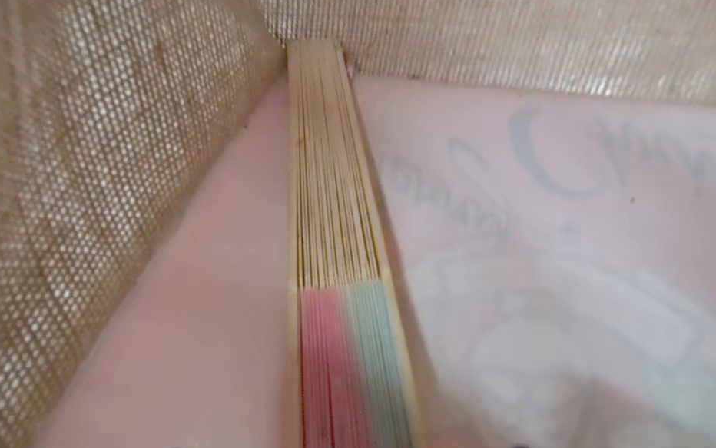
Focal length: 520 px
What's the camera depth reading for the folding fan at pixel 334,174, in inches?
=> 6.8
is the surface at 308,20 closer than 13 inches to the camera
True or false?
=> true
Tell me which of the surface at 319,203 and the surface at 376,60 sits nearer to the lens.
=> surface at 319,203
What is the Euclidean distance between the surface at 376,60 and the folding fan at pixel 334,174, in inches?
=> 2.2
